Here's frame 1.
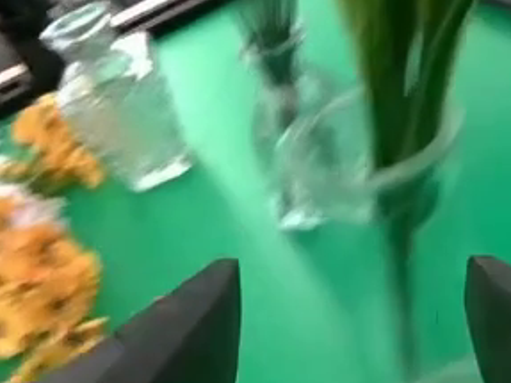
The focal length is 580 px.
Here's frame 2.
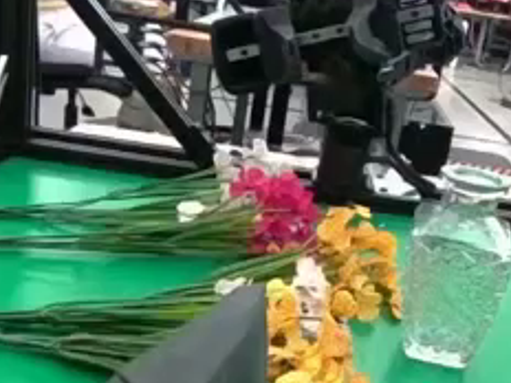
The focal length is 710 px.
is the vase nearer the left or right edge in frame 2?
Right
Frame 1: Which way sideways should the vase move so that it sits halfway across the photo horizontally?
Right
